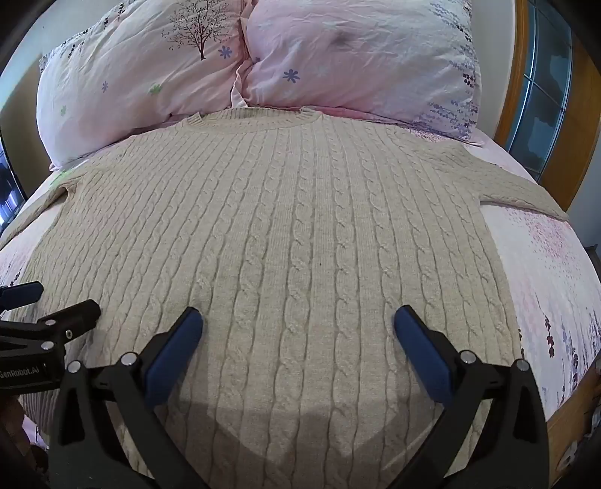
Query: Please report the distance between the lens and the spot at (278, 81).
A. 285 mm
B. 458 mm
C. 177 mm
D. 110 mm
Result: A.
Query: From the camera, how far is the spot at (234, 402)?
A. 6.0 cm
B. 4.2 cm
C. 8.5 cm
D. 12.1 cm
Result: C.
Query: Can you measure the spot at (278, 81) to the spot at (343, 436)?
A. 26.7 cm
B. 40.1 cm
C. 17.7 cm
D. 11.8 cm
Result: B.
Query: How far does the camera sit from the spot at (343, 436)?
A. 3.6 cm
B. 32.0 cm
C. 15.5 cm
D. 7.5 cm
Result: D.
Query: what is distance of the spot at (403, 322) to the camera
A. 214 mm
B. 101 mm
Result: B.
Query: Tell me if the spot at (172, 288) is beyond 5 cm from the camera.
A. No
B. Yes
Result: B.
